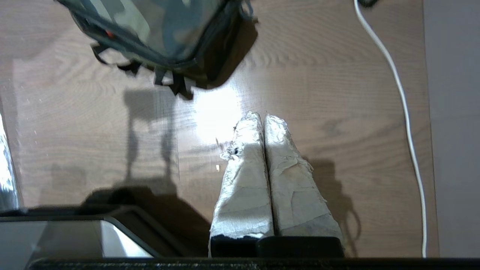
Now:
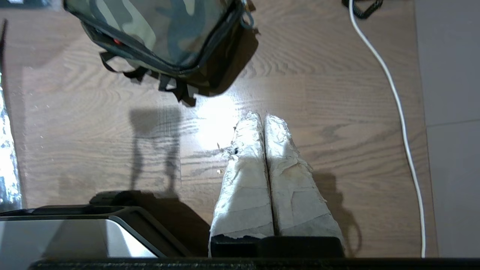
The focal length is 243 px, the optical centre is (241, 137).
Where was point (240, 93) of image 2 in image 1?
[239, 86]
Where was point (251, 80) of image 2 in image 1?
[251, 72]
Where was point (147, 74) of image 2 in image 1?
[142, 66]
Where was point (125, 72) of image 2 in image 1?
[119, 65]
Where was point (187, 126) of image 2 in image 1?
[184, 120]
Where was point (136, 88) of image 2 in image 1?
[131, 81]
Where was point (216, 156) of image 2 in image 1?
[214, 151]
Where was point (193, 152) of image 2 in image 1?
[191, 147]
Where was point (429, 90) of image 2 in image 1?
[435, 83]
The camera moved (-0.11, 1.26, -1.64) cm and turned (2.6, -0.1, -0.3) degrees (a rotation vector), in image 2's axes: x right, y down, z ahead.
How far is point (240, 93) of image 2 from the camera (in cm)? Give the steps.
Match in image 1: (239, 86)
Lens distortion: small
Corrected for the turn = (239, 86) rotated by (-2.6, 0.1, 0.3) degrees = (240, 97)
Disparity in y = 97 − 93 = 4 px, too small to triangulate
Depth by eye ≈ 61.5 cm
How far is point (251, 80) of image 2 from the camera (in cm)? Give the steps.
Match in image 1: (251, 72)
Lens distortion: small
Corrected for the turn = (251, 72) rotated by (-2.6, 0.1, 0.3) degrees = (252, 84)
Disparity in y = 84 − 80 = 4 px, too small to triangulate
Depth by eye ≈ 61.5 cm
